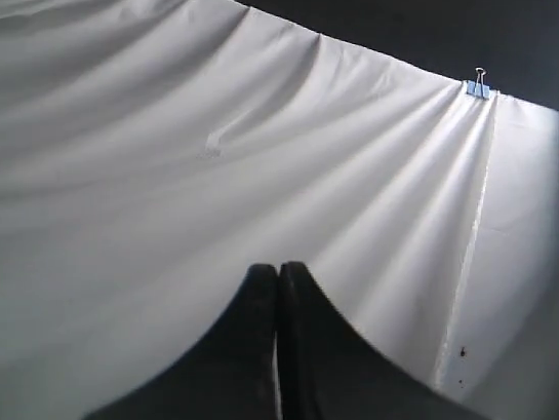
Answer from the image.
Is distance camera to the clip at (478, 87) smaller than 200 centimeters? yes
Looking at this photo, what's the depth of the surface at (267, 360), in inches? 3.2 inches
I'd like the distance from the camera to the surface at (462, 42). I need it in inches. 52.7 inches
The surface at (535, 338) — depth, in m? 1.149 meters
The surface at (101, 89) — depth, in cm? 79.6 centimeters
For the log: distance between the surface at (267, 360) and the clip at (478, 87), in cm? 104.9 centimeters
